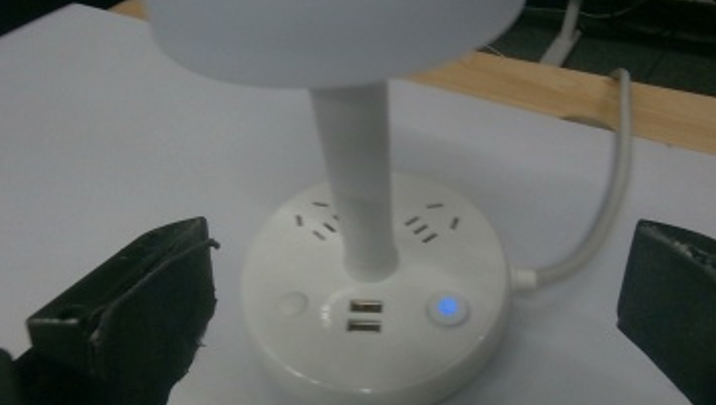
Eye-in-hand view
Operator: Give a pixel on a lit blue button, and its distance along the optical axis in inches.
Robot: (448, 307), 6.6 inches
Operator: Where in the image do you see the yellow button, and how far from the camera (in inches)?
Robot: yellow button not found
